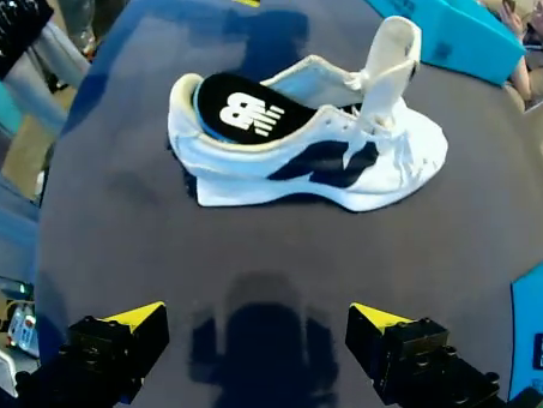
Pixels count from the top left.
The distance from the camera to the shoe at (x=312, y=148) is 7.2in.
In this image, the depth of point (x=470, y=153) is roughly 11.5in.
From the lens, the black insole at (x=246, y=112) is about 7.3in away.
